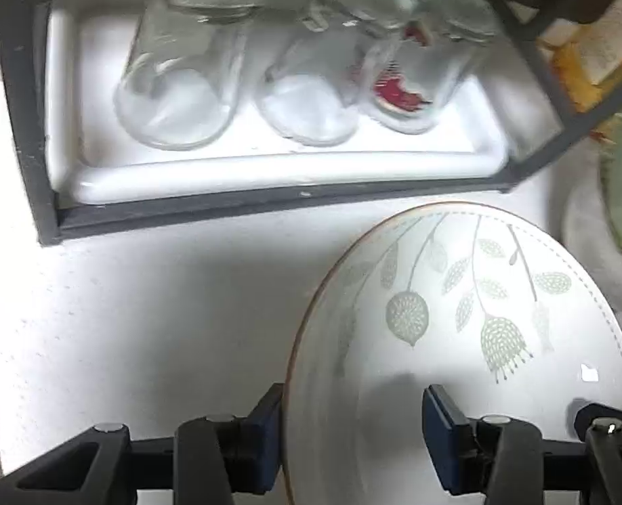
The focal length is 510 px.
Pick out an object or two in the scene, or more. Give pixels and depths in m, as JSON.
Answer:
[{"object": "white speckled counter", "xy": [125, 327], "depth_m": 0.200}, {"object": "black metal rack", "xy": [43, 178], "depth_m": 0.156}]

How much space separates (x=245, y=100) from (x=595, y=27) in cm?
33.5

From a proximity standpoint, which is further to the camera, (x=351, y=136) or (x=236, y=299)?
(x=351, y=136)

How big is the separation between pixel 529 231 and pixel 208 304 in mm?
141

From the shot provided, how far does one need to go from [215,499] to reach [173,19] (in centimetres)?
18.5

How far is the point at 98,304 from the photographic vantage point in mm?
199

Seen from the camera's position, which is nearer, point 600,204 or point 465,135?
point 600,204

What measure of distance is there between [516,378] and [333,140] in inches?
6.04

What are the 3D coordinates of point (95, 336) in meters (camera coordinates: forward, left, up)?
(0.193, 0.089, -0.033)

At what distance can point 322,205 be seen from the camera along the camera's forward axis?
0.852 feet

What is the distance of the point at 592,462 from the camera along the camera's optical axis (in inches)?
3.09

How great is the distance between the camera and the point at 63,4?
0.224 metres

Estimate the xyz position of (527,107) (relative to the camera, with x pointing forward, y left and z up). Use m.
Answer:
(0.375, -0.173, 0.120)

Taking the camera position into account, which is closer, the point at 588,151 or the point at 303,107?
the point at 303,107

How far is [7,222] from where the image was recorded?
0.196m

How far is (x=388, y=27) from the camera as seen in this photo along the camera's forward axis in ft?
0.767

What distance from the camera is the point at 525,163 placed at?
0.302 metres

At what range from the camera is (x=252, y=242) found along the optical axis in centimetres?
23.7
